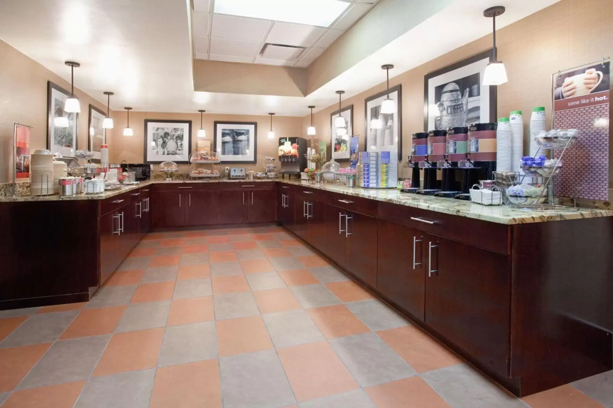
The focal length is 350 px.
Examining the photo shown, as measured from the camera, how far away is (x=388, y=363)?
2033 mm

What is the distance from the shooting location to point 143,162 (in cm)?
708

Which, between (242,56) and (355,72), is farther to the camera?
(242,56)

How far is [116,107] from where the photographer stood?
6.61m

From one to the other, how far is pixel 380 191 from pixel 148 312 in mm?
2309

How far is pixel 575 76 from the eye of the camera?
7.01 ft

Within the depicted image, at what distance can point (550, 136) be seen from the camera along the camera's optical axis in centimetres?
199

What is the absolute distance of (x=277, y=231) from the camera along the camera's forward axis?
645cm

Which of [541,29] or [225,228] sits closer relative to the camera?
[541,29]

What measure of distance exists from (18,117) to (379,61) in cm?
361

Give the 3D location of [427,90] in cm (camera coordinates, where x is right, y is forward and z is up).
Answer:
(124, 358, 116)

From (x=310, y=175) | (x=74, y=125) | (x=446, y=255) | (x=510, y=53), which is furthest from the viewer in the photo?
(x=310, y=175)

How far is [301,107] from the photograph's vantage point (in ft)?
21.5

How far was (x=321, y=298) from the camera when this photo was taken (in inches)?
120

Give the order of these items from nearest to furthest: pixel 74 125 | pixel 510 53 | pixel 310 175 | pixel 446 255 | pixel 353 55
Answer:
pixel 446 255 < pixel 510 53 < pixel 353 55 < pixel 74 125 < pixel 310 175

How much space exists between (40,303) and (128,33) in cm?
239

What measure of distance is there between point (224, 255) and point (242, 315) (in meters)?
2.01

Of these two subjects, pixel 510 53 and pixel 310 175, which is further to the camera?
pixel 310 175

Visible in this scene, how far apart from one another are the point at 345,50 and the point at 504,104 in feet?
6.62

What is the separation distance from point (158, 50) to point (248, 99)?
95.1 inches

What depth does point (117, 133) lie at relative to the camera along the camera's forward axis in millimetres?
6906

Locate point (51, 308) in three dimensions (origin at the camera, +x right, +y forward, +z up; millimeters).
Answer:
(-2060, 2832, -846)

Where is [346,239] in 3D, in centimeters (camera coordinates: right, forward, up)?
(42, 364, -37)
